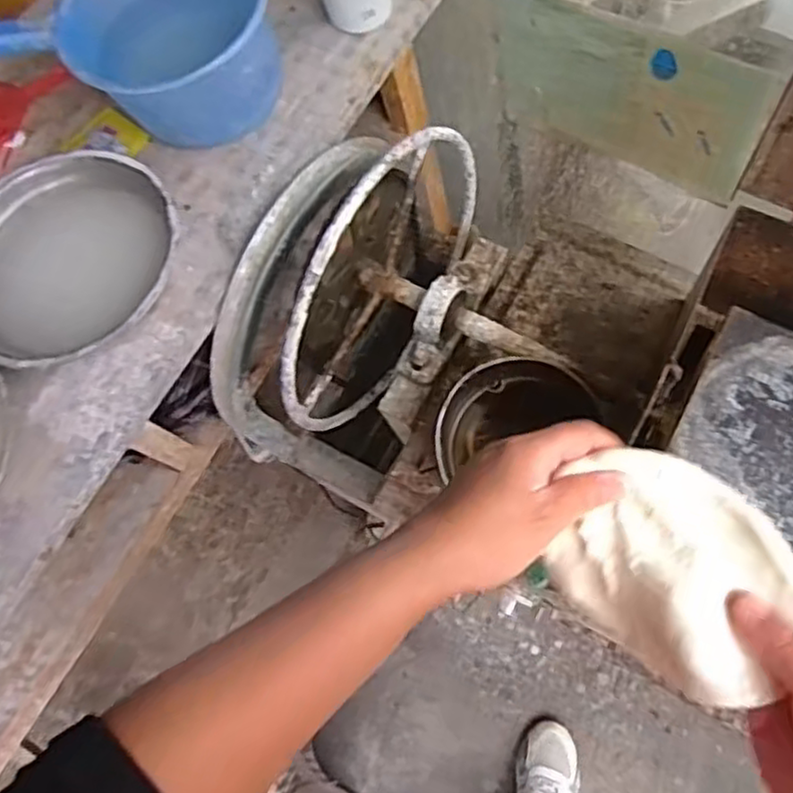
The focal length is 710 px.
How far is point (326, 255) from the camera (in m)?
0.609
